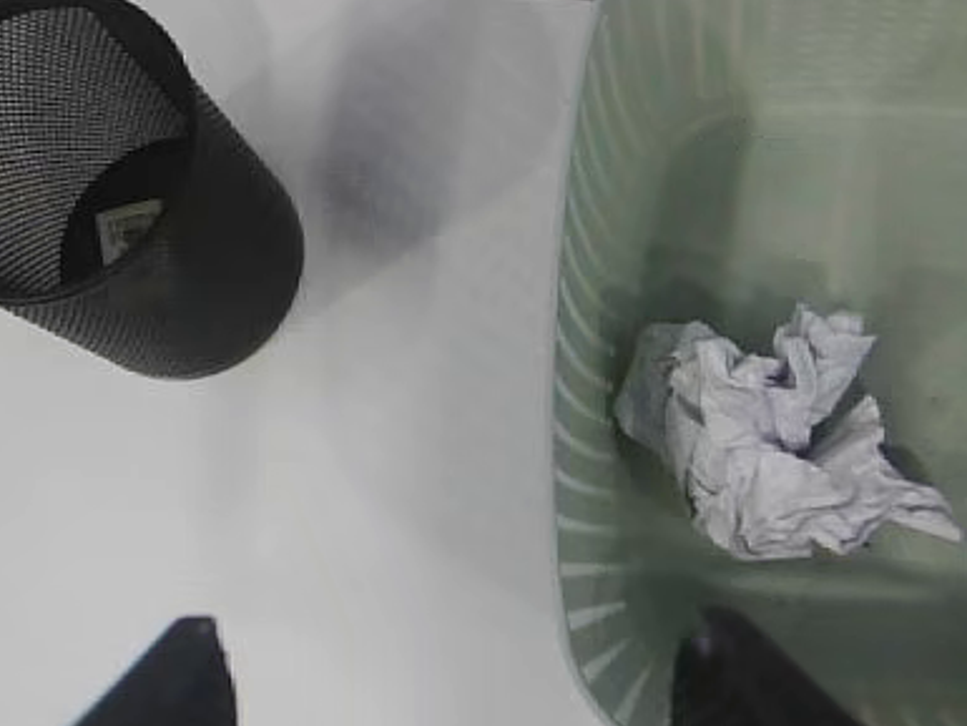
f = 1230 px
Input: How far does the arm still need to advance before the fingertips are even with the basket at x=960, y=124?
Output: Something like 259 mm.
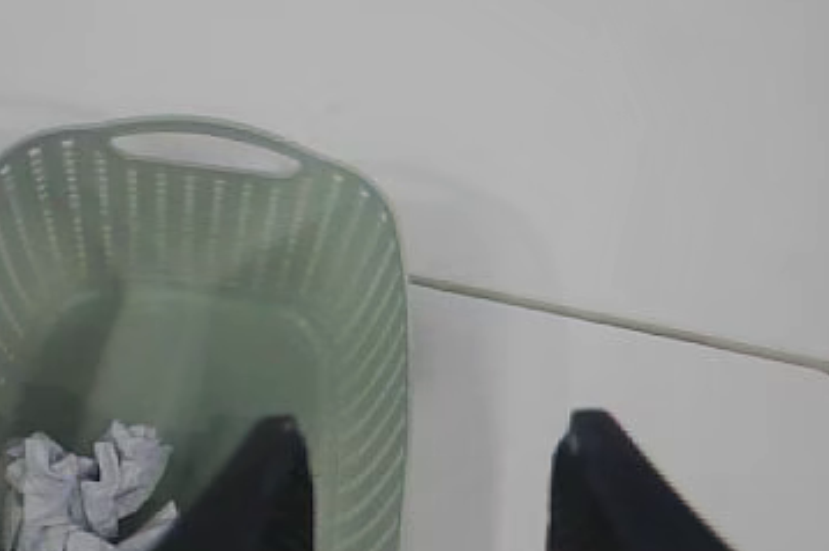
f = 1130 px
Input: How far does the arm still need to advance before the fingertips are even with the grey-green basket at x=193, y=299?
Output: Something like 316 mm.
